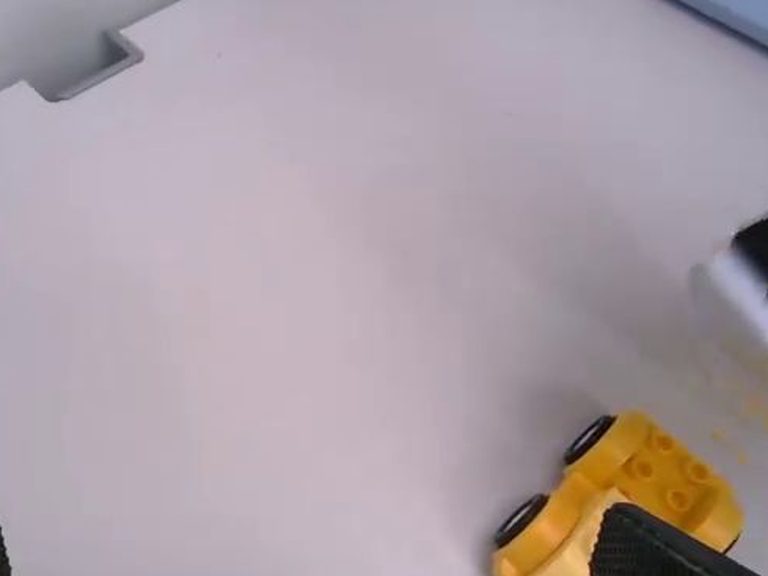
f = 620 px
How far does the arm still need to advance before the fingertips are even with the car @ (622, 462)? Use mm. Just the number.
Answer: 115
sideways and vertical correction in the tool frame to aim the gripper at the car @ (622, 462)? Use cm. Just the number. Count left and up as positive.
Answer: -12.3, -7.9
